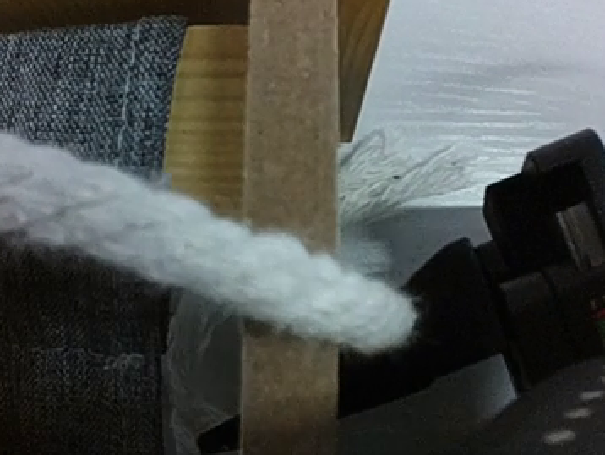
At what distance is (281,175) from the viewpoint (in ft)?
0.20

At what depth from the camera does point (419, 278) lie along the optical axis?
9.5cm

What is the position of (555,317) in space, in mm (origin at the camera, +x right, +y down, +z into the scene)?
(40, 14, 84)

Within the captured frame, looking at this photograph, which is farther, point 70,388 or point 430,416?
point 430,416

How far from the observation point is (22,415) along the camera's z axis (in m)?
0.08

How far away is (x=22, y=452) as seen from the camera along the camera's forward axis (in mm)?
78

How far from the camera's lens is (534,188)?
89mm

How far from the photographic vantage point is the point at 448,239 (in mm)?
158

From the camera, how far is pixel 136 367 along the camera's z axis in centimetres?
8.2

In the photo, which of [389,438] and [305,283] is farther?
[389,438]

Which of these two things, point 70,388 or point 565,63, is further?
point 565,63

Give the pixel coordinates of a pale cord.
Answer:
(68,215)

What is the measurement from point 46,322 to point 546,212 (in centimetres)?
8.1

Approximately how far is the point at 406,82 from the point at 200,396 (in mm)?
107

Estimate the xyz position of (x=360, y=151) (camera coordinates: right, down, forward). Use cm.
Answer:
(1.6, -2.1, 15.9)

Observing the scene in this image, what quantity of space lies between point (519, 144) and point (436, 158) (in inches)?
1.07

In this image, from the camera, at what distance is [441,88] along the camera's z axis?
16.6 cm
